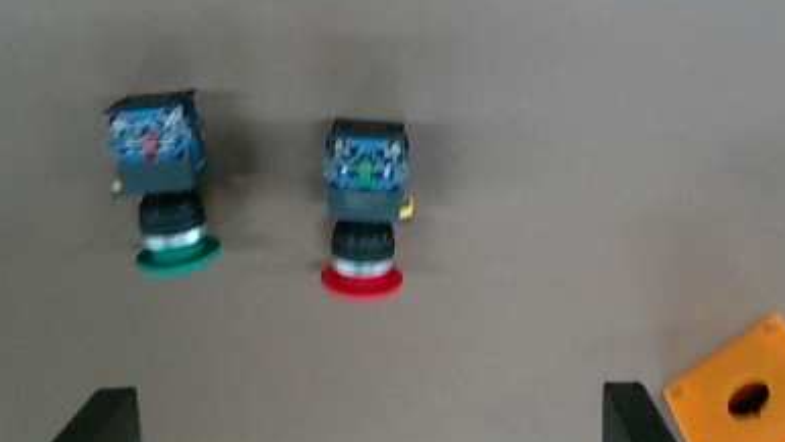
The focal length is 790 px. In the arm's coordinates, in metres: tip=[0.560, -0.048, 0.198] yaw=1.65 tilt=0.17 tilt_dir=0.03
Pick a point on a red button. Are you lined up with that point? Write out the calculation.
Red button: pixel (363, 202)
Going straight down, the gripper lands at: (397, 118)
Gap right in the image ≈ -0.015 m
Gap up in the image ≈ -0.031 m
Image right, in the arm's axes = (cos(yaw), sin(yaw)) = (cos(1.65), sin(1.65)) = (-0.079, 0.997)
Image up, in the arm's axes = (-sin(yaw), cos(yaw)) = (-0.997, -0.079)
Move = gap right × image right + gap up × image up = -0.015 × (-0.079, 0.997) + (-0.031) × (-0.997, -0.079) = (0.032, -0.013) m
Goal = tip + move = (0.560, -0.048) + (0.032, -0.013) = (0.592, -0.061) m
Length of the move = √(0.032² + (-0.013)²) = 0.035 m
Lined up (within 0.02 m)? 0.035 ≥ 0.02, so no
